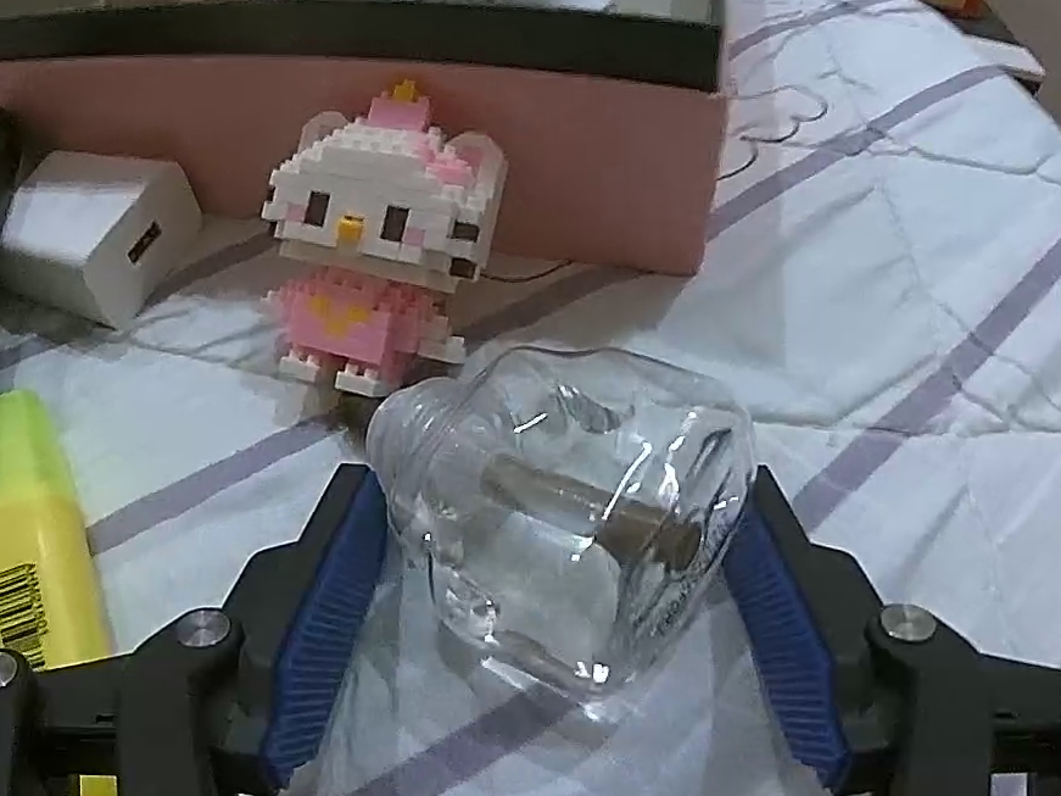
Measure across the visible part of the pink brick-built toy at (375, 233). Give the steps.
Real size ≈ 5.9 cm
Endpoints: (341, 389), (409, 82)
Size in pixels = sqrt((409 - 341)^2 + (389 - 82)^2) = 314 px
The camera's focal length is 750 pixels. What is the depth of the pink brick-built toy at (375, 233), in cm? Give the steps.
Depth = focal length * real size / size in pixels = 750 * 5.9 / 314 = 14.1 cm
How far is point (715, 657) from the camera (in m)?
0.100
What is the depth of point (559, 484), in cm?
10.4
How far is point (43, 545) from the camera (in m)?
0.097
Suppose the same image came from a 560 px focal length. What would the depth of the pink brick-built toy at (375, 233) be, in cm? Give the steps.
Depth = focal length * real size / size in pixels = 560 * 5.9 / 314 = 10.5 cm
